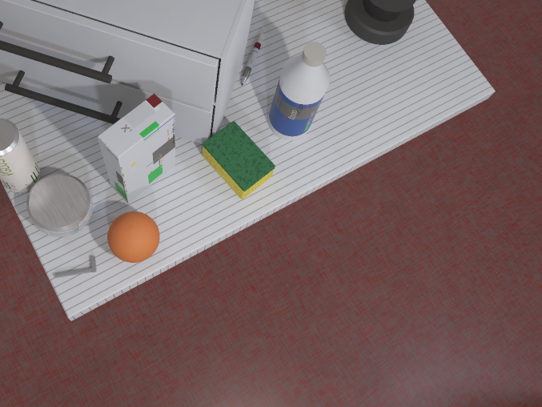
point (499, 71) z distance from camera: 209 cm
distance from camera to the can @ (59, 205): 80 cm
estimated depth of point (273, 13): 101 cm
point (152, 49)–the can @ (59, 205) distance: 26 cm
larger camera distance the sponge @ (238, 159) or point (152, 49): the sponge @ (238, 159)
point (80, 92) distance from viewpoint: 85 cm
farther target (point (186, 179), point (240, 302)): point (240, 302)
